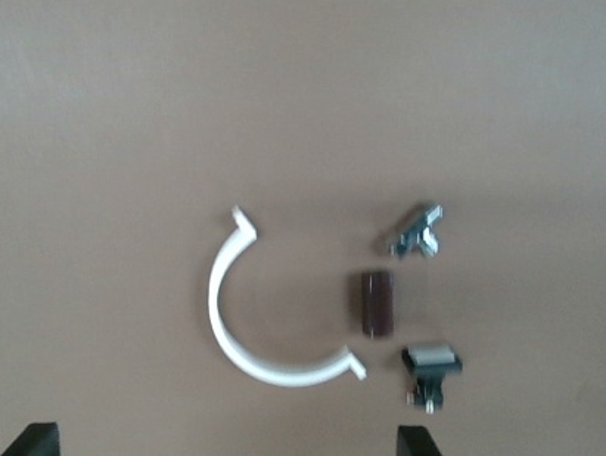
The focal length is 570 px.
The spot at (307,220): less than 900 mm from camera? Yes
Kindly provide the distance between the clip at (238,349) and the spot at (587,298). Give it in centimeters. ~35.8 cm
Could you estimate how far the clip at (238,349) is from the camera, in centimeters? ~53.6 cm
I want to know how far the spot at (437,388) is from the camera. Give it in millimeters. ~571 mm
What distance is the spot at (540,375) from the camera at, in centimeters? ~60.4 cm
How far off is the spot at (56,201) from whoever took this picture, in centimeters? ~49.9 cm
